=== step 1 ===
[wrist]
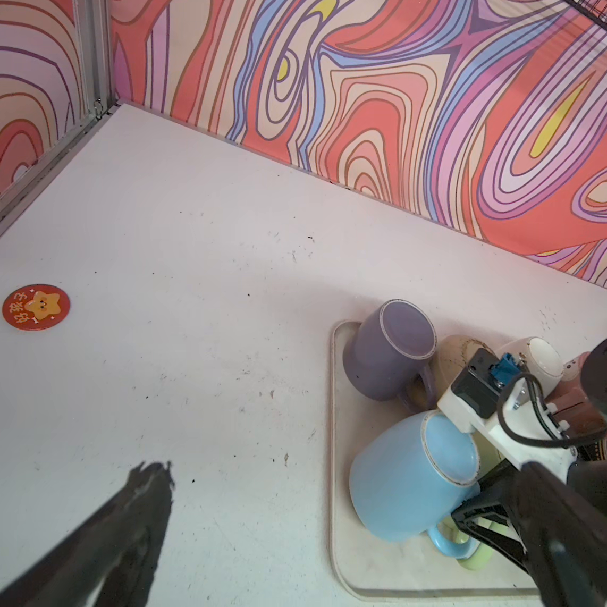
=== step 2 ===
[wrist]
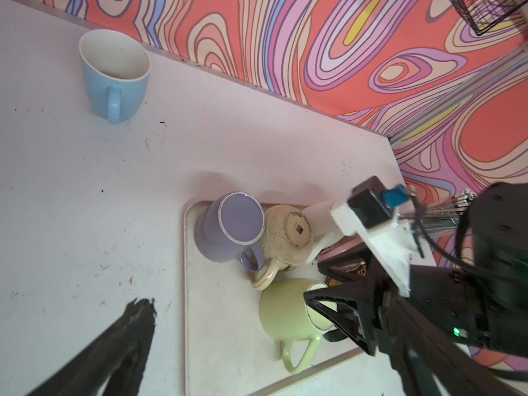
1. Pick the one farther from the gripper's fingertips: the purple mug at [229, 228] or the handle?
the handle
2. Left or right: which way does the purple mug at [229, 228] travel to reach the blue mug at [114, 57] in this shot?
left
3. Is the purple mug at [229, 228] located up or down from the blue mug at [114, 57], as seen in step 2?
down
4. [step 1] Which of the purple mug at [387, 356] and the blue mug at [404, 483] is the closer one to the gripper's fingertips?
the blue mug
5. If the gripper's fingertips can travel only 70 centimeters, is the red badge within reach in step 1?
yes
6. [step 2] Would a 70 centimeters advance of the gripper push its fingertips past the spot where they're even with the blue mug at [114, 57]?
yes
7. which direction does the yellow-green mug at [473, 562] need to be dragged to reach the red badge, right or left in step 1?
left
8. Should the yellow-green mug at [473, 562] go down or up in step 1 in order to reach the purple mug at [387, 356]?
up
